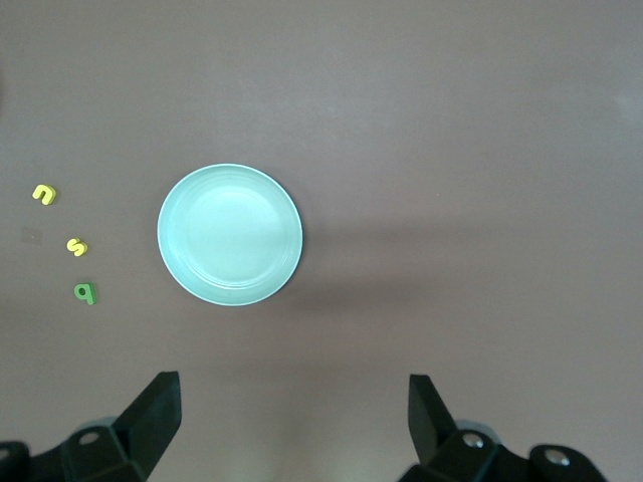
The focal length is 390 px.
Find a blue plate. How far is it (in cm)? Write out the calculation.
Location: (231, 238)
Endpoints: (158, 234), (301, 234)
Apparent size = 301 − 158 = 143 px
Actual size ≈ 19.8 cm
Depth = focal length × actual size ÷ apparent size = 390 × 19.8 ÷ 143 = 54.0 cm
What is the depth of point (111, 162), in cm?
53.9
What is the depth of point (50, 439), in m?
0.622
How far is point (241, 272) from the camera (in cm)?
56.2
